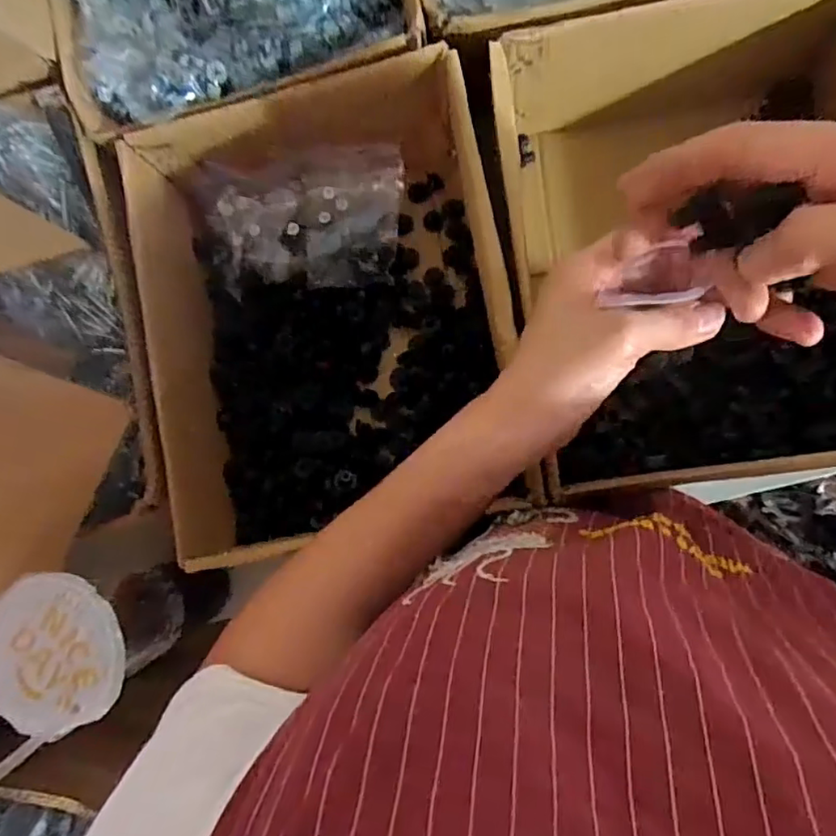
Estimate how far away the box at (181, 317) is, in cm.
44.9
